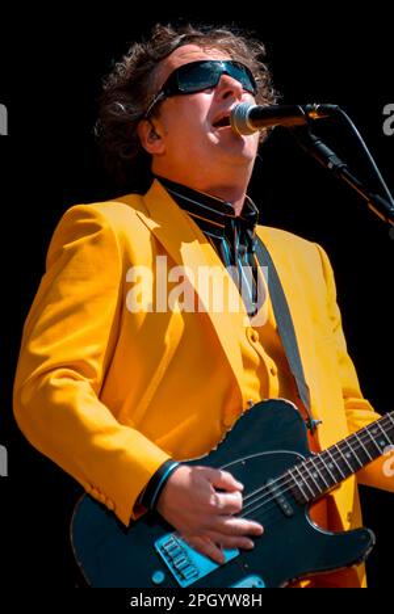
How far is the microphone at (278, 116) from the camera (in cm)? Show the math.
Edges: (230, 114), (336, 114)
Physical size across the line of sight ≈ 17.2 cm
Apparent size = 336 - 230 = 106 px
Focal length ≈ 3330 px
Depth = focal length * physical size / apparent size = 3330 * 17.2 / 106 = 540.3 cm
